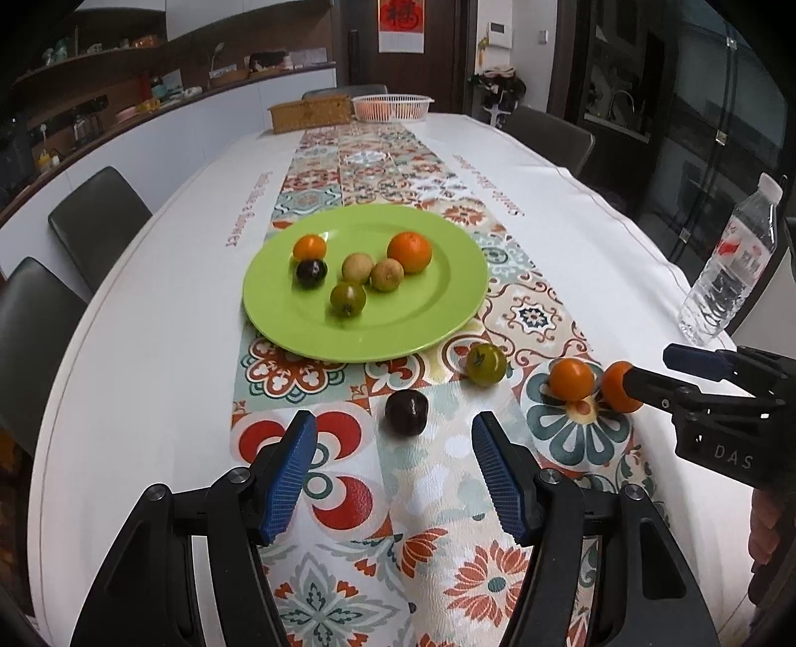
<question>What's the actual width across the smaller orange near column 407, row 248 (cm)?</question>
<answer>Maybe 3.8cm.</answer>
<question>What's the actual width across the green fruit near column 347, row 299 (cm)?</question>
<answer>Maybe 2.7cm.</answer>
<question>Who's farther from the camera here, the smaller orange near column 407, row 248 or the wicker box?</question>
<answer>The wicker box is further away.</answer>
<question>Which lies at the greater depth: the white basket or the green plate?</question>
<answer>The farther one is the white basket.</answer>
